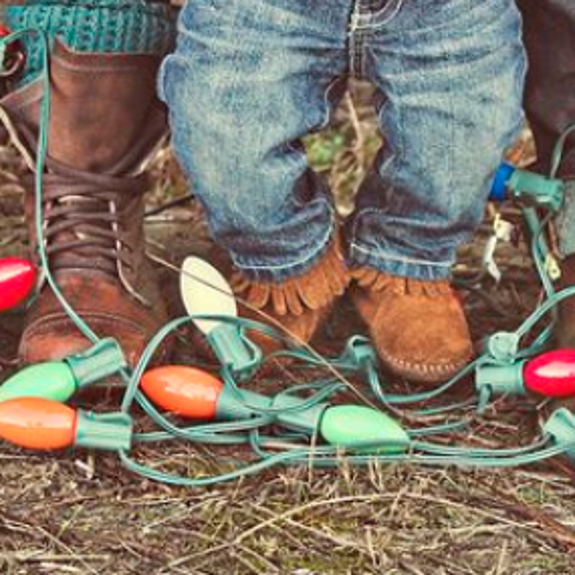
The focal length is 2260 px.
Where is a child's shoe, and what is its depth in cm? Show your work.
Position in the image: (414, 325)
Edge pixels: (354, 269), (461, 368)
Apparent size = sqrt((461 - 354)^2 + (368 - 269)^2) = 146 px
Real size: about 8.8 cm
Depth = focal length * real size / apparent size = 2260 * 8.8 / 146 = 136.2 cm
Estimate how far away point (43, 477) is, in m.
1.245
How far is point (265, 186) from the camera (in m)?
1.311
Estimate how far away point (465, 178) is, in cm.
134.1
